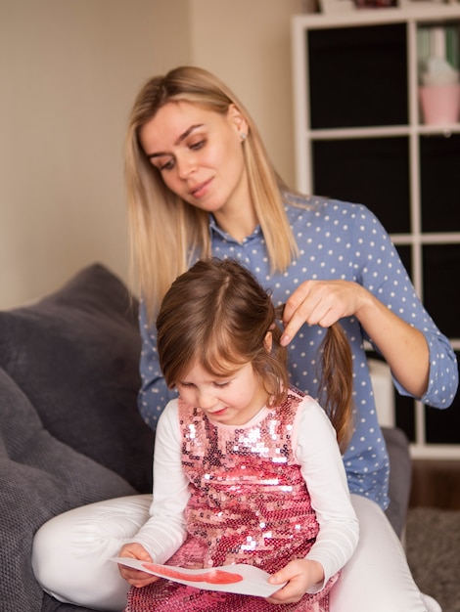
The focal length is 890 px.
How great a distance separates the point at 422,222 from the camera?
3.57 meters

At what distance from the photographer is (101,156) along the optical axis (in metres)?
2.98

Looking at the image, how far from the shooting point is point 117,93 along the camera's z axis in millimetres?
3139

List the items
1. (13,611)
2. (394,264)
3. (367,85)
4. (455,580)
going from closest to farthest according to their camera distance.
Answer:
(13,611) → (394,264) → (455,580) → (367,85)

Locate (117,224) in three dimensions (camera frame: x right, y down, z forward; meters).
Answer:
(-0.41, -0.30, 3.23)

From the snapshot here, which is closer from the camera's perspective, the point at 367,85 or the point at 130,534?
the point at 130,534

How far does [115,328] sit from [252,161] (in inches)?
25.2

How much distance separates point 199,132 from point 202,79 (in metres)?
0.12

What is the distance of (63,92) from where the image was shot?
8.64 feet

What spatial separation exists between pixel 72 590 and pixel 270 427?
0.41 meters

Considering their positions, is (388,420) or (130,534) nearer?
(130,534)

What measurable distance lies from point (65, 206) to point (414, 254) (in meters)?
1.53

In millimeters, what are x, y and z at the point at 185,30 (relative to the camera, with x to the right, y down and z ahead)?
(-195, -1204, 3875)

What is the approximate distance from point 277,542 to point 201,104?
85 centimetres

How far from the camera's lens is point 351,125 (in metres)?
3.54

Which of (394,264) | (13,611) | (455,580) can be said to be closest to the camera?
(13,611)

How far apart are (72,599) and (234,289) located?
0.57 meters

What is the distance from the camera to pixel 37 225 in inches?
95.7

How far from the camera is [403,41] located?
343 cm

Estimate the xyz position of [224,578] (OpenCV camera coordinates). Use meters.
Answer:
(-0.01, 0.37, 1.20)

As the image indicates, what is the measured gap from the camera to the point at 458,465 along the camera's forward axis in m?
3.54

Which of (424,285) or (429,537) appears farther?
(424,285)

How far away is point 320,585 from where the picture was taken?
1.26 meters
